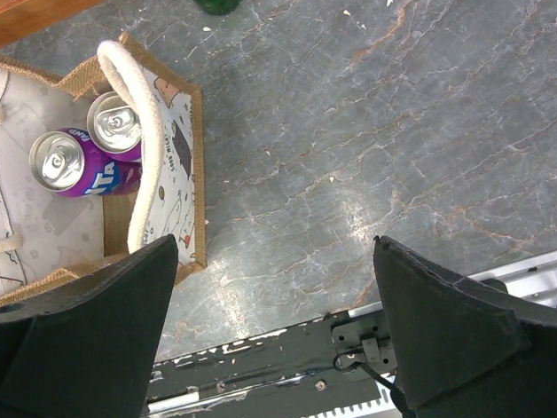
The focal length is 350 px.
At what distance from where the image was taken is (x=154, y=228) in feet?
0.931

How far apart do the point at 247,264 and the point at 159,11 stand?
1.039 ft

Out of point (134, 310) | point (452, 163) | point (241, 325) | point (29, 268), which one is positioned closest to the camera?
point (134, 310)

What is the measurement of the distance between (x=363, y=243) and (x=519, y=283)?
178 mm

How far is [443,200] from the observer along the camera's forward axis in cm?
38.7

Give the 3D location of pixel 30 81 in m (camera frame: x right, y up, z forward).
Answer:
(-0.226, 0.116, 0.312)

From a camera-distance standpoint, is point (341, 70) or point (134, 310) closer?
point (134, 310)

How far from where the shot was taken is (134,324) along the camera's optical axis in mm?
104

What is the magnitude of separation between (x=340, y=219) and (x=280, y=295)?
115 millimetres

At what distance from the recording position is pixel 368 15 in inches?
15.05

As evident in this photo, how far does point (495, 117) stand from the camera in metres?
0.376

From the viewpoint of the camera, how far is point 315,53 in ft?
1.282

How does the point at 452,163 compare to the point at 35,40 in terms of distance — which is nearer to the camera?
the point at 452,163

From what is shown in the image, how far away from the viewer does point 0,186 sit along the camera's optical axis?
0.957ft

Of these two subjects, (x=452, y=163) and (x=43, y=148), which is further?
(x=452, y=163)

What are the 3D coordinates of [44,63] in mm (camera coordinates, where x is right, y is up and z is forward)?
(-289, 180, 424)

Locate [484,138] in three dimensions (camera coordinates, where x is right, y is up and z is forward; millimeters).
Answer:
(227, 78, 378)

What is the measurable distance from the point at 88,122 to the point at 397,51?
32.5cm

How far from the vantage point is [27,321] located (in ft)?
0.202

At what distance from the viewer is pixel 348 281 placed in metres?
0.404

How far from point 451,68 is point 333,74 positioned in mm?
129

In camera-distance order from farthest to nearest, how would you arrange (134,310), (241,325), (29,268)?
(241,325)
(29,268)
(134,310)
